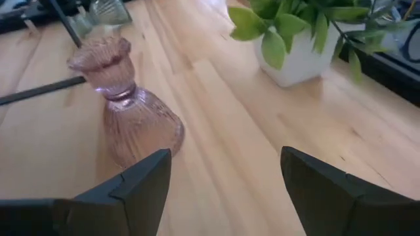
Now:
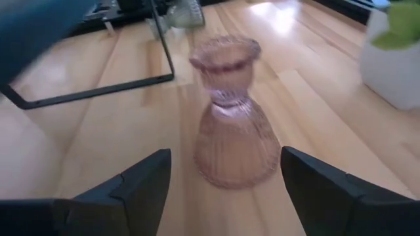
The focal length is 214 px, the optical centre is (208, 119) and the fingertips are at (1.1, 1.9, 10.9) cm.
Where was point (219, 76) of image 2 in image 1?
[102, 73]
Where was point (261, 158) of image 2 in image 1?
[163, 137]
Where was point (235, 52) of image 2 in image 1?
[112, 49]
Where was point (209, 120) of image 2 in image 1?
[109, 114]
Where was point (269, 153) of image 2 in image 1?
[170, 131]
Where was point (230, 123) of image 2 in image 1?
[127, 113]
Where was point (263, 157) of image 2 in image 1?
[164, 136]
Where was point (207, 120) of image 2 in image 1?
[108, 114]
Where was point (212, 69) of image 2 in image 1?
[94, 68]
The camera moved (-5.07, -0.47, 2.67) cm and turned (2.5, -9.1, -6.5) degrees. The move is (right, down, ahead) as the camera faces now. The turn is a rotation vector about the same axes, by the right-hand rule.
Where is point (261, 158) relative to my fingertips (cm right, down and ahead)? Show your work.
In image 1: (163, 137)
Lens distortion: small
Without the rotation = (163, 137) rotated by (-2.5, 9.1, 6.5) degrees = (195, 143)
Shift in x = 195 − 261 = -66 px
Pixels from centre = 195 − 208 = -13 px
Depth = (focal length × move right − pixels from centre × move ahead) ÷ shift = (214 × (-5.07) − (-13) × 2.67) ÷ (-66) = (-1084.98 − (-34.71)) ÷ (-66) = -1050.27 ÷ (-66) = 15.9 cm
Right of the camera = (x − centre x) × depth ÷ focal length = (261 − 208) × 15.9 ÷ 214 = 3.9 cm
Down from the camera = (y − centre y) × depth ÷ focal length = (158 − 119) × 15.9 ÷ 214 = 2.9 cm
Offset = (right, down, depth) − fingertips = (3.9, 2.9, 15.9) − (1.1, 1.9, 10.9) = (2.8, 1.0, 5.0) cm
Is that point where the fingertips would close? no
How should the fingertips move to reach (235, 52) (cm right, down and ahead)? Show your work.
In image 1: (112, 49)
Lens distortion: small
Without the rotation = (112, 49) rotated by (-2.5, 9.1, 6.5) degrees = (159, 55)
Shift in x = 159 − 235 = -76 px
Pixels from centre = 159 − 208 = -49 px
Depth = (focal length × move right − pixels from centre × move ahead) ÷ shift = (214 × (-5.07) − (-49) × 2.67) ÷ (-76) = (-1084.98 − (-130.83)) ÷ (-76) = -954.15 ÷ (-76) = 12.6 cm
Right of the camera = (x − centre x) × depth ÷ focal length = (235 − 208) × 12.6 ÷ 214 = 1.6 cm
Down from the camera = (y − centre y) × depth ÷ focal length = (52 − 119) × 12.6 ÷ 214 = -3.9 cm
Offset = (right, down, depth) − fingertips = (1.6, -3.9, 12.6) − (1.1, 1.9, 10.9) = (0.5, -5.8, 1.7) cm
Is that point where the fingertips would close? no
